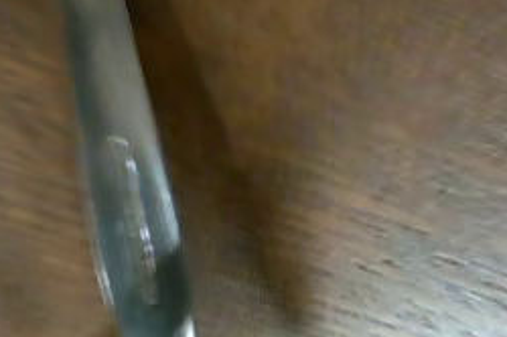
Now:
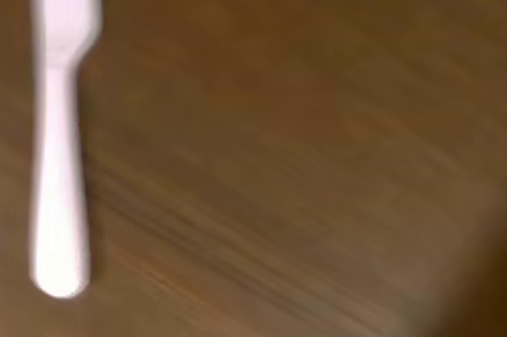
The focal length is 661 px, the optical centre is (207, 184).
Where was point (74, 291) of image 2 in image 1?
out of view
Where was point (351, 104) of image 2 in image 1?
[243, 299]
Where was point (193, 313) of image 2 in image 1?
out of view
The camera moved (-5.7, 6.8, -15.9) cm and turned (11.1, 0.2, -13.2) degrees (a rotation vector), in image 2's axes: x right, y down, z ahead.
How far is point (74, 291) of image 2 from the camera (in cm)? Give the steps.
In image 1: out of view, so can't triangulate
Estimated depth: about 27.5 cm
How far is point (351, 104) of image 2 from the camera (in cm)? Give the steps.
In image 1: (243, 299)
Lens distortion: small
Corrected for the turn = (243, 299) rotated by (-11.1, -0.2, 13.2) degrees = (199, 442)
Disparity in y = 442 - 104 = 338 px
Pixels from centre = 442 - 184 = 258 px
Depth = (focal length * move down - pixels from centre * move ahead) / disparity = (661 * 6.8 - 258 * (-15.9)) / 338 = (4494.8 - (-4102.2)) / 338 = 8597 / 338 = 25.4 cm
